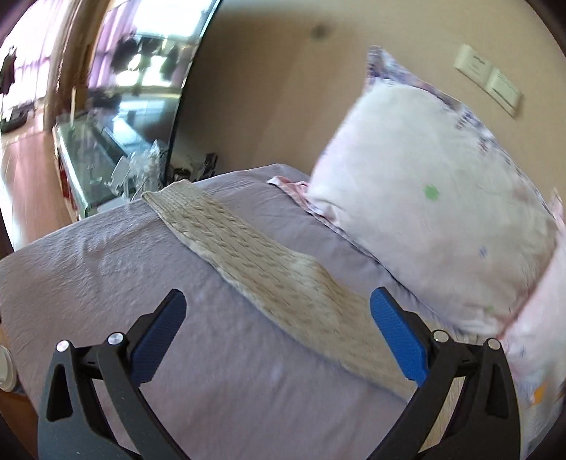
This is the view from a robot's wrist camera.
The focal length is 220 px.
Camera-wise, the long beige knitted garment at (252, 261) or the surface at (210, 400), which is closer? Answer: the surface at (210, 400)
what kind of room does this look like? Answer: a bedroom
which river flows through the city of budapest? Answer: the danube
distance from camera to the surface at (336, 233)? Answer: roughly 345 millimetres
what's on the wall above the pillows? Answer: white switches or sockets
How far is the long beige knitted garment at (252, 261) away from the lilac bed sheet at (99, 275)? Answer: roughly 157 millimetres
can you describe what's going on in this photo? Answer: a gripper with black fingers and blue pads is reaching over a bed, where a long beige piece of fabric is stretched out. there are pale pillows on the right, and a glass-topped stand with a dark screen on it in the background. a doorway on the left leads to a brighter area.
Is the surface at (334, 386) farther from the camera than the surface at (316, 415), or is it the other way around? Answer: the surface at (334, 386)
